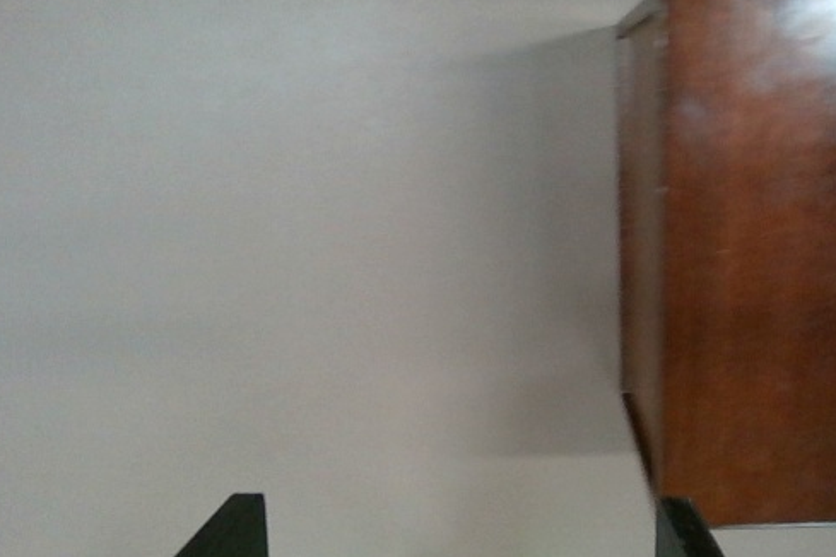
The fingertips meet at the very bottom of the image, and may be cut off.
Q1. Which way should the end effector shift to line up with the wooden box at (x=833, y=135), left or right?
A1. Right.

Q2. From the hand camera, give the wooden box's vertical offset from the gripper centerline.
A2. Up: 0.126 m.

